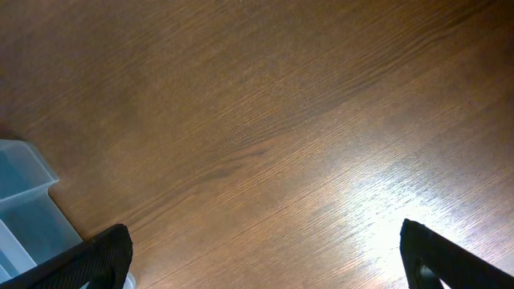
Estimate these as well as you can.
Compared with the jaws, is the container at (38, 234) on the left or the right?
left
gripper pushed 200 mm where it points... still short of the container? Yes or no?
no
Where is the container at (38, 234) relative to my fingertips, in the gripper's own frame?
234 mm to the left, 133 mm down, 139 mm forward
